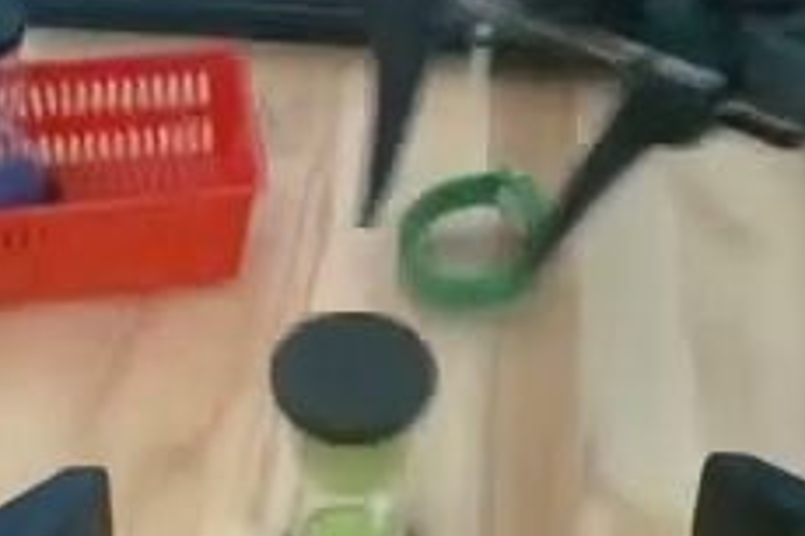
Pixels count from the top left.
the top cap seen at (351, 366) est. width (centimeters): 4.6
